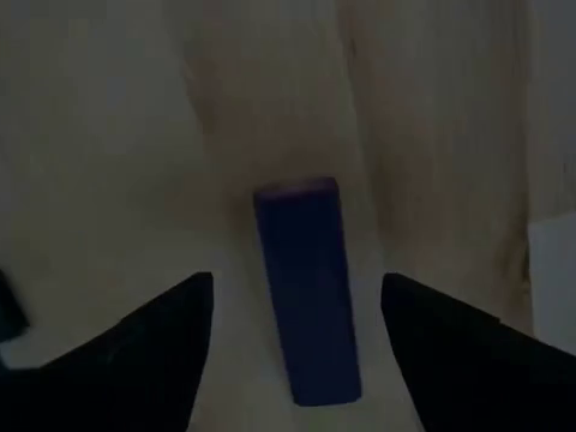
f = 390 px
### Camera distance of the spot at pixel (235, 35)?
The camera is separated from the spot at pixel (235, 35) by 0.105 m.

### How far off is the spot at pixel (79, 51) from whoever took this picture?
Along the camera's viewing axis, the spot at pixel (79, 51) is 0.106 m out.

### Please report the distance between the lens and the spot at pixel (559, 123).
The estimated depth of the spot at pixel (559, 123) from the camera is 0.112 m.

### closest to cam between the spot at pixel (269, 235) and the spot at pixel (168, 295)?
Between the spot at pixel (269, 235) and the spot at pixel (168, 295), the one that comes first in depth is the spot at pixel (168, 295).

